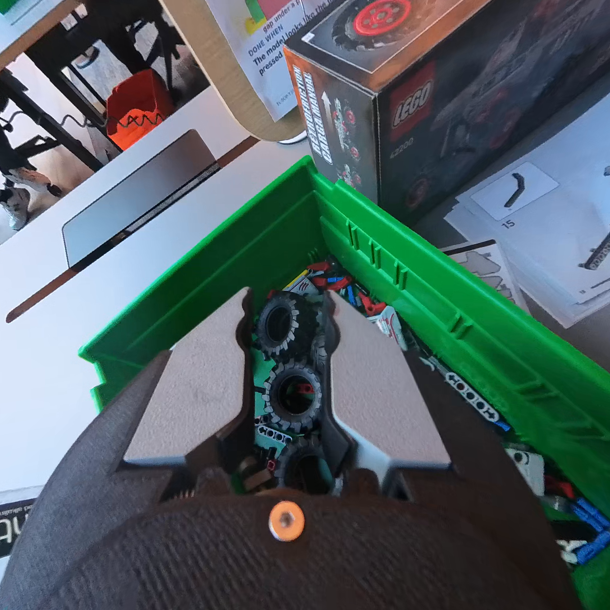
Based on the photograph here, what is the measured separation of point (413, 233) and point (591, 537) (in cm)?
19.9

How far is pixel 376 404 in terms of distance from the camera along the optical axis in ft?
0.248

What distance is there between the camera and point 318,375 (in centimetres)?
21.1

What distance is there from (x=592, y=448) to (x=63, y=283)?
544 millimetres

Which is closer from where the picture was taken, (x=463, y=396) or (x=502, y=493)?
(x=502, y=493)

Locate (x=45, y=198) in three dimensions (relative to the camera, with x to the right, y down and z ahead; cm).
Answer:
(-177.6, -71.7, 192.3)

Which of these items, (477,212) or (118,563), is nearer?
(118,563)

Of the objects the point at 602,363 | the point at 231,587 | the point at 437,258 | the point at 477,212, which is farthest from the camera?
the point at 477,212

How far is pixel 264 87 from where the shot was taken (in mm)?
254

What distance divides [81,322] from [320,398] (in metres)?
0.328

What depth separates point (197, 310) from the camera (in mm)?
232

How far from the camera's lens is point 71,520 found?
1.93 inches

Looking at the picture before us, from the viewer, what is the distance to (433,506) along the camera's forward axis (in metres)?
0.055

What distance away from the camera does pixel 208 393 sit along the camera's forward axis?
7.6cm

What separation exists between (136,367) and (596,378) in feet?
0.899

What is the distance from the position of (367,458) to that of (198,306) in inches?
7.74

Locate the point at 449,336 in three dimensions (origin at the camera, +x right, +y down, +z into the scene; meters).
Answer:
(0.091, 0.021, 0.188)

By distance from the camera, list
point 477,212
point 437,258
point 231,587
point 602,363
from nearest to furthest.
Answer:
point 231,587 → point 437,258 → point 602,363 → point 477,212

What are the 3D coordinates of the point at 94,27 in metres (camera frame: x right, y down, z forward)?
(-0.814, -1.060, 1.132)

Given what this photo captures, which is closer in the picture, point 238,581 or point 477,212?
point 238,581

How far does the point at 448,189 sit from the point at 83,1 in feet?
4.879

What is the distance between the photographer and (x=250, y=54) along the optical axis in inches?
9.54

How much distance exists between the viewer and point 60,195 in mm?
1875
